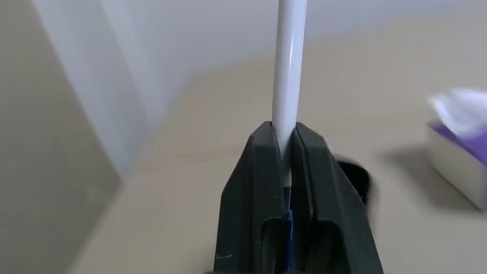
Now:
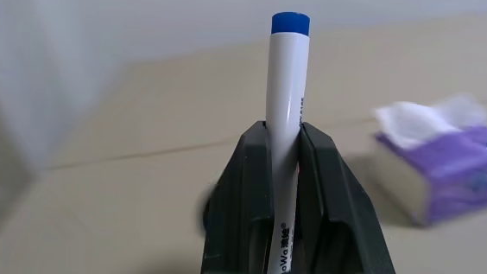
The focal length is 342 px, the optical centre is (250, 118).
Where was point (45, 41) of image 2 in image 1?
[122, 58]
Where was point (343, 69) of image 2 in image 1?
[401, 58]
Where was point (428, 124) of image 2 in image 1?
[485, 110]
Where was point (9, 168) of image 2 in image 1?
[101, 172]
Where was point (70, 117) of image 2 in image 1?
[147, 123]
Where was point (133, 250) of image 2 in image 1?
[209, 237]
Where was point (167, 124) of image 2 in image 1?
[231, 125]
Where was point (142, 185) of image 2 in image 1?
[213, 181]
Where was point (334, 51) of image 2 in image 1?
[391, 40]
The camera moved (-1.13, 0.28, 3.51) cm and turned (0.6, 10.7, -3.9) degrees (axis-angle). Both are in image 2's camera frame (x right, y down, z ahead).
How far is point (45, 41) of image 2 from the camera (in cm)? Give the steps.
In image 1: (122, 58)
Lens distortion: small
Without the rotation = (122, 58) rotated by (-0.6, -10.7, 3.9) degrees = (48, 45)
Disparity in y = 45 - 41 = 4 px, too small to triangulate
Depth by eye: about 88.3 cm
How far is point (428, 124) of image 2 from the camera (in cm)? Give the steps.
In image 1: (485, 110)
Lens distortion: small
Without the rotation = (485, 110) rotated by (-0.6, -10.7, 3.9) degrees = (401, 127)
Disparity in x = 401 - 428 = -27 px
Pixels from centre = 401 - 250 = 151 px
Depth = (focal length * move right - pixels from centre * move ahead) / disparity = (342 * (-1.13) - 151 * 3.51) / (-27) = (-386.46 - 530.01) / (-27) = -916.47 / (-27) = 33.9 cm
